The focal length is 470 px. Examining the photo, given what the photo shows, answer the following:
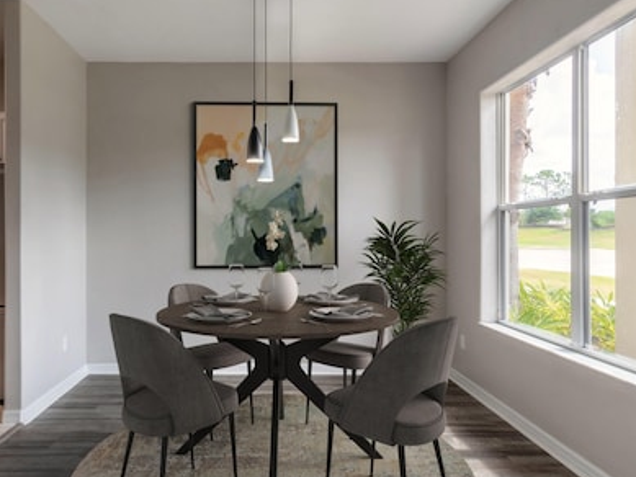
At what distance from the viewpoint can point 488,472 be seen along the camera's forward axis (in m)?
2.62

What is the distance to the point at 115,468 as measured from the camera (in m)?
2.45

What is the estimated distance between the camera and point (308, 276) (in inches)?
174

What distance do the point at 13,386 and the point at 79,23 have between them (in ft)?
8.78

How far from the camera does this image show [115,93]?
4233 mm

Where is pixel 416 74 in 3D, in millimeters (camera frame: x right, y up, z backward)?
(903, 1550, -4544)

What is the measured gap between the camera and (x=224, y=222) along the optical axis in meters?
4.33

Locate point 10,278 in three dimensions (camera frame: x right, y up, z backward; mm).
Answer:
(-2084, -271, -3024)

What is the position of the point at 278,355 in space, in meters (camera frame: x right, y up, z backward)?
(-0.20, -0.57, -2.30)

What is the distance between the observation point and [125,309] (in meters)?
4.25

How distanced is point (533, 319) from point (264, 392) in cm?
207

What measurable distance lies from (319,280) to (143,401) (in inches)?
101

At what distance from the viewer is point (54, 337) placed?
356 cm

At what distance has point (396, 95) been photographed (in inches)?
178

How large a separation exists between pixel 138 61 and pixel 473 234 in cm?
335

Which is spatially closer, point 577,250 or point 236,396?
point 236,396

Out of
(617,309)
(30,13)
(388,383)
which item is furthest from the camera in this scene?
(30,13)

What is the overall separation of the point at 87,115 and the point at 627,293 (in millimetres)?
4285

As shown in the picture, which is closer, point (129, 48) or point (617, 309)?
point (617, 309)

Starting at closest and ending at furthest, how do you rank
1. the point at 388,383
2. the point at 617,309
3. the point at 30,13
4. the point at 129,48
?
the point at 388,383 → the point at 617,309 → the point at 30,13 → the point at 129,48

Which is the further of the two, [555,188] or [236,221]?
[236,221]

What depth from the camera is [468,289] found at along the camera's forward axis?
4.14 metres

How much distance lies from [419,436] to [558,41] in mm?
2343
